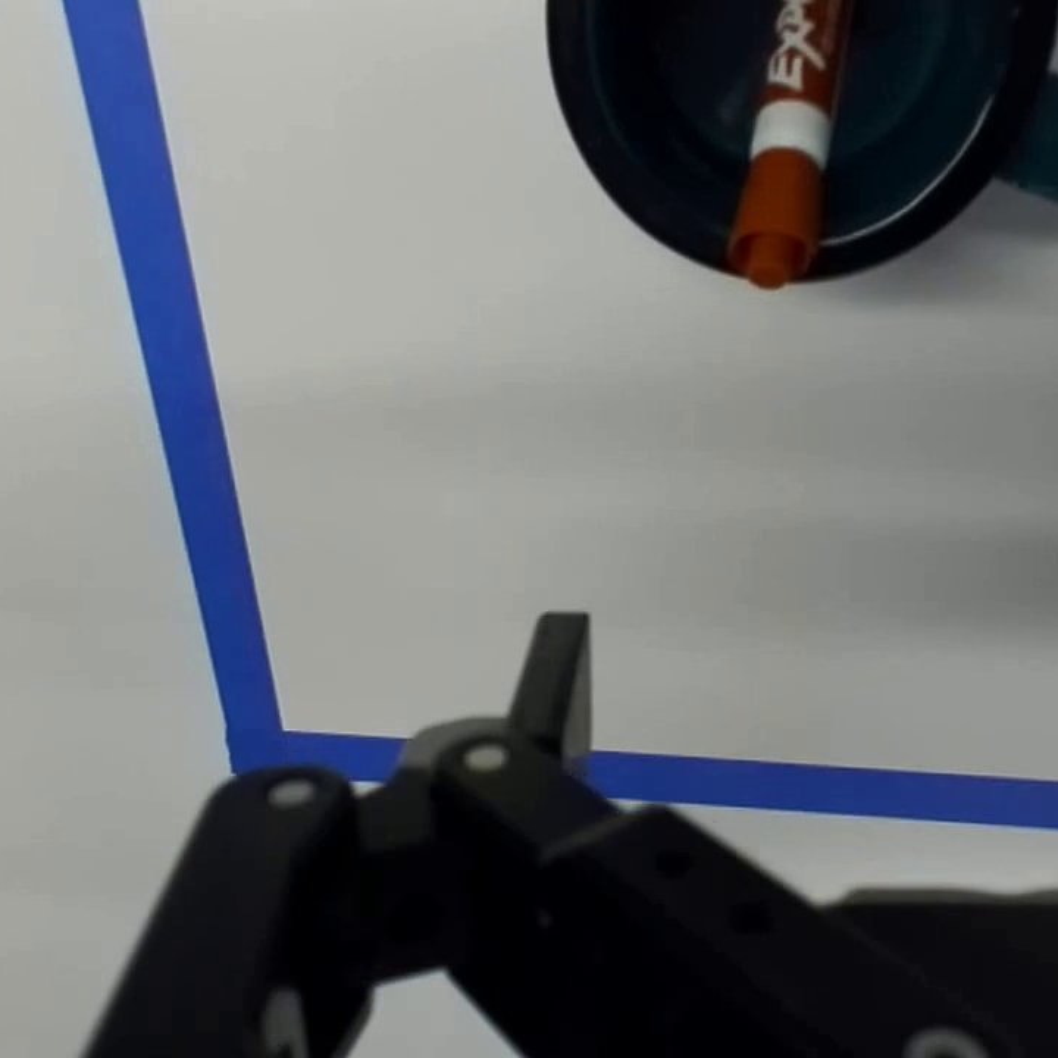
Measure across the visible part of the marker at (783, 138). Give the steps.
Actual size ~ 1.6 cm
Endpoints: (754, 133), (827, 148)
Size in pixels = sqrt((827 - 754)**2 + (148 - 133)**2) = 75 px
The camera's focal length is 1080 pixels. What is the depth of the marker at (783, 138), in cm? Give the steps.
Distance from the camera = focal length * actual size / size in pixels = 1080 * 1.6 / 75 = 23.0 cm
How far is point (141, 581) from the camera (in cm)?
40.7
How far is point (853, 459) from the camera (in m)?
0.354
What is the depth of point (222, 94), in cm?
32.2
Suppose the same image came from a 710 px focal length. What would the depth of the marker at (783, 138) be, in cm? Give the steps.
Distance from the camera = focal length * actual size / size in pixels = 710 * 1.6 / 75 = 15.1 cm
